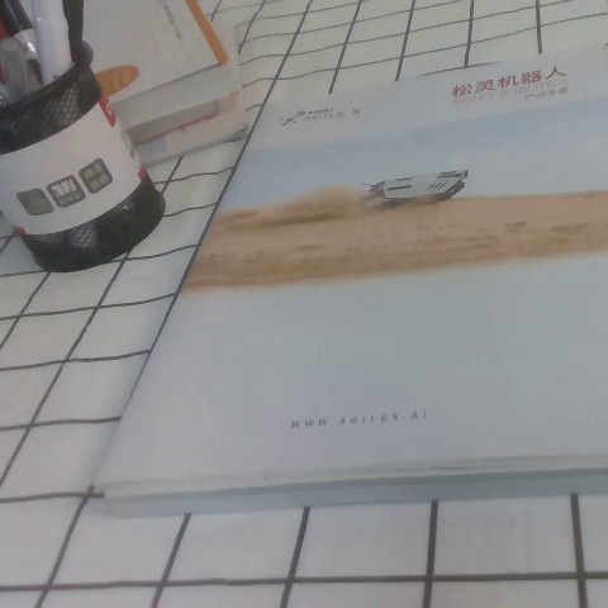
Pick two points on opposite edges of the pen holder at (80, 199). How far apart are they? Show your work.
Real size: about 9.6 cm
Edge pixels: (29, 96), (109, 260)
Apparent size = sqrt((109 - 29)^2 + (260 - 96)^2) = 182 px
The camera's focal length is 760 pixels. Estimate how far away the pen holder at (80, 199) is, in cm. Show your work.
Depth = focal length * real size / apparent size = 760 * 9.6 / 182 = 40.1 cm
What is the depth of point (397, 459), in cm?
27.5
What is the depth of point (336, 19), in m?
0.607
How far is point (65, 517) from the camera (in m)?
0.311
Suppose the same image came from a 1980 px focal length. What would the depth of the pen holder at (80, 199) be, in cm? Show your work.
Depth = focal length * real size / apparent size = 1980 * 9.6 / 182 = 104.4 cm
